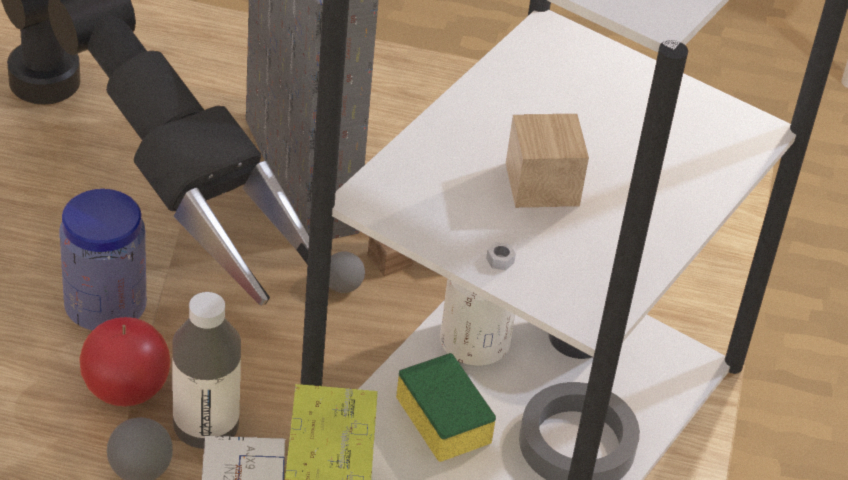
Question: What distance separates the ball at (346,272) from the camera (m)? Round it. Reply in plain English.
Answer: In camera coordinates, the ball at (346,272) has a depth of 1.9 m.

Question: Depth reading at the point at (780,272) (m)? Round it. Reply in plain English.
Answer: Seen from the camera, the point at (780,272) lies at a depth of 3.0 m.

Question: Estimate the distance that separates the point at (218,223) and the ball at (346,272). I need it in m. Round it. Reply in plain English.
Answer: The distance separating the point at (218,223) and the ball at (346,272) is roughly 0.2 m.

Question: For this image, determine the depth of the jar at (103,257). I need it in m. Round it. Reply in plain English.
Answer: The range from the camera to the jar at (103,257) is 1.8 m.

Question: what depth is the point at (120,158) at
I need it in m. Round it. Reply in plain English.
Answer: The range from the camera to the point at (120,158) is 2.0 m.

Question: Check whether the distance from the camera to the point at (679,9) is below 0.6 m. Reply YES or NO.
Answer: NO

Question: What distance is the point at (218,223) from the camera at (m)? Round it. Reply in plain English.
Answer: In camera coordinates, the point at (218,223) has a depth of 1.8 m.

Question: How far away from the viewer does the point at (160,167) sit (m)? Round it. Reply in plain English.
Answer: The depth of the point at (160,167) is 1.8 m.

